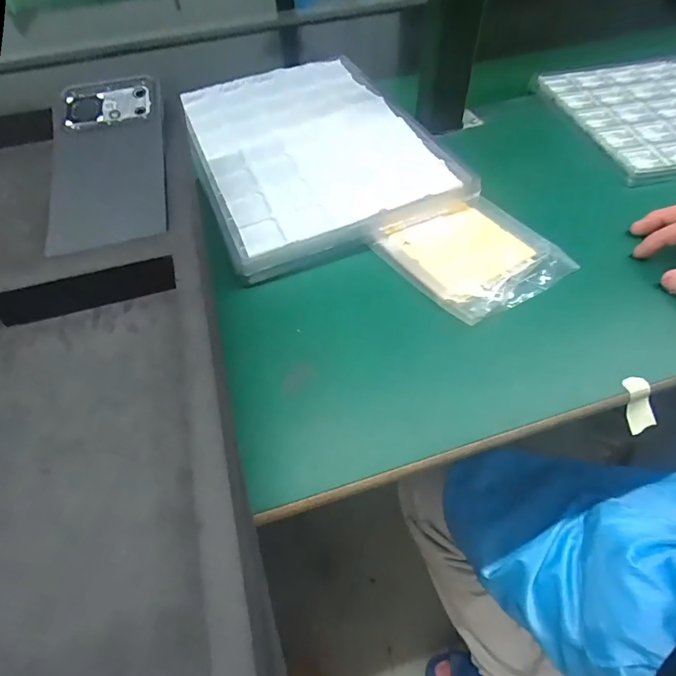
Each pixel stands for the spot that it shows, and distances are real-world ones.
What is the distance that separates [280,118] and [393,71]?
579 mm

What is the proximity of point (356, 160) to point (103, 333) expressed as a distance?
31.4 centimetres

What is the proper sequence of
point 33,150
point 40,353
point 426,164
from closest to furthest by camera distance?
point 40,353 → point 33,150 → point 426,164

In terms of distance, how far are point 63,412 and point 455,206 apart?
33.7 cm

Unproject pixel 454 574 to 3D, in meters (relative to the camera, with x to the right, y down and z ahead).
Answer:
(0.158, 0.320, 0.579)

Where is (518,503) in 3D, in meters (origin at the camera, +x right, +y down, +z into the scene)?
(0.207, 0.190, 0.490)

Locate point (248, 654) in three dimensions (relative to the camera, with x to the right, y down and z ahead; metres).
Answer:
(-0.026, 0.093, 0.125)

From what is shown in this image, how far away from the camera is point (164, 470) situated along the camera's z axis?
7.22 inches

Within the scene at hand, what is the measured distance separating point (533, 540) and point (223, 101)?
608mm

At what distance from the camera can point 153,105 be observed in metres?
0.304

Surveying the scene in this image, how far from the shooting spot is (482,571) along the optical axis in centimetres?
48.6

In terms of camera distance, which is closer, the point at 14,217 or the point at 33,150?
the point at 14,217

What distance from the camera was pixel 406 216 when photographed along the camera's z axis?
14.63 inches

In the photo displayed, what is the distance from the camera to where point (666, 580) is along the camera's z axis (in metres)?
0.356

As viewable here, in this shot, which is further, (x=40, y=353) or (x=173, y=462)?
(x=40, y=353)

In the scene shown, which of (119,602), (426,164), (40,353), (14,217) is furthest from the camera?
(426,164)

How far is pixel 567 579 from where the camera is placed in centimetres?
42.9

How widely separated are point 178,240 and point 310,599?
2.747 ft

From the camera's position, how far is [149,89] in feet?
1.011

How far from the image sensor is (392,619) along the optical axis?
85.5cm

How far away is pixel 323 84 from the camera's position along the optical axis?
507 mm

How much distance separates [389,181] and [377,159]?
26 mm

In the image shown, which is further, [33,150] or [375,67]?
[375,67]
